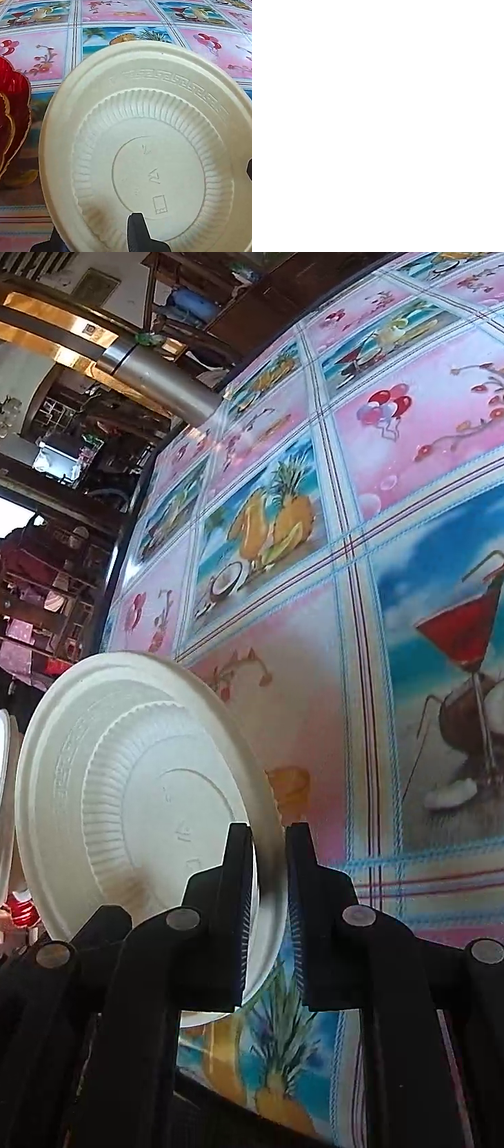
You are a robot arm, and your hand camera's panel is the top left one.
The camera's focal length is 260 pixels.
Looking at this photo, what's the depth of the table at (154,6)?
0.452 m
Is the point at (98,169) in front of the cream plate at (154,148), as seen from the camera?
yes
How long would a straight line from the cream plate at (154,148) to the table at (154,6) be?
0.376 m
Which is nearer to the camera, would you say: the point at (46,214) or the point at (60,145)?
the point at (60,145)
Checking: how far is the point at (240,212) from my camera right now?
0.149 m
